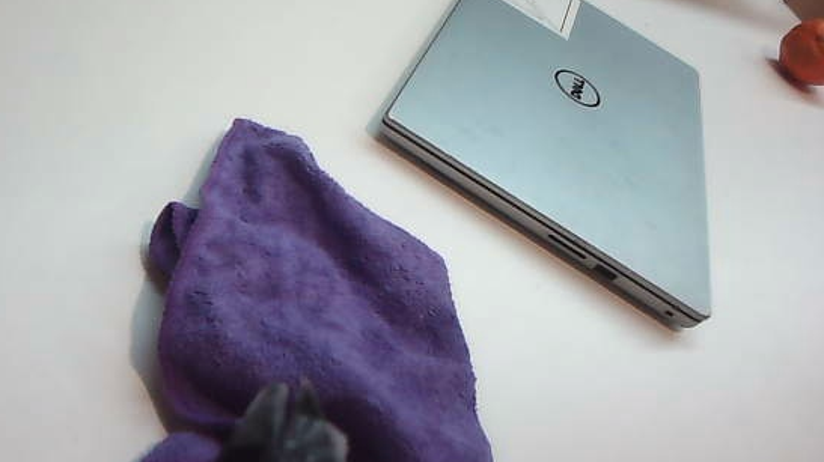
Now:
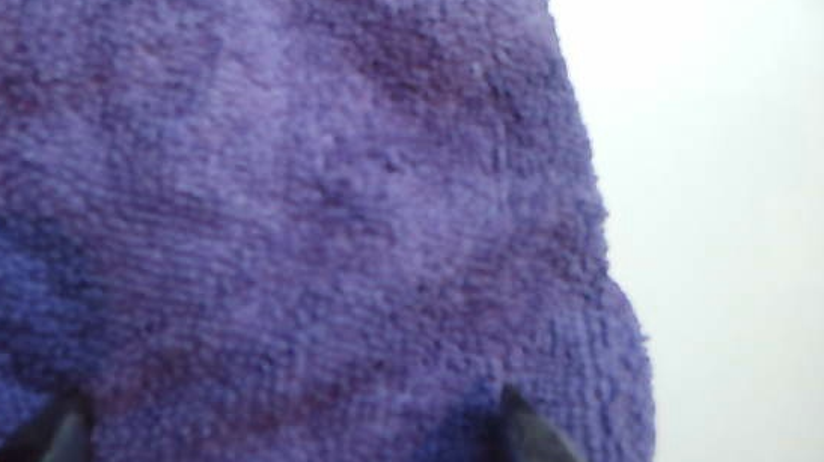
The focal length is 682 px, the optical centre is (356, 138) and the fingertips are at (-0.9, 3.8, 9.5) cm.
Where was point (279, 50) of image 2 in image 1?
[350, 300]
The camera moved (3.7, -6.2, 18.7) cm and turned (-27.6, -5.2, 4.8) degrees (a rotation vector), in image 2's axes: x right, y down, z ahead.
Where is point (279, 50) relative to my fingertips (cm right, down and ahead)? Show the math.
In image 1: (350, 300)
Lens distortion: small
Without the rotation = (350, 300) rotated by (27.6, 5.2, -4.8) degrees = (413, -38)
Parallax in x = 413 - 279 = 134 px
Pixels from centre = 413 - 356 = 57 px
Depth = (focal length * move right - pixels from centre * move ahead) / parallax = (682 * 3.7 - 57 * 18.7) / 134 = (2523.4 - 1065.9) / 134 = 1457.5 / 134 = 10.9 cm
Right of the camera = (x - centre x) * depth / focal length = (279 - 356) * 10.9 / 682 = -1.2 cm
Down from the camera = (y - centre y) * depth / focal length = (50 - 138) * 10.9 / 682 = -1.4 cm
From the fingertips = (right, down, depth) - fingertips = (-1.2, -1.4, 10.9) - (-0.9, 3.8, 9.5) = (-0.3, -5.2, 1.4) cm
Would the fingertips close on that exact spot? no
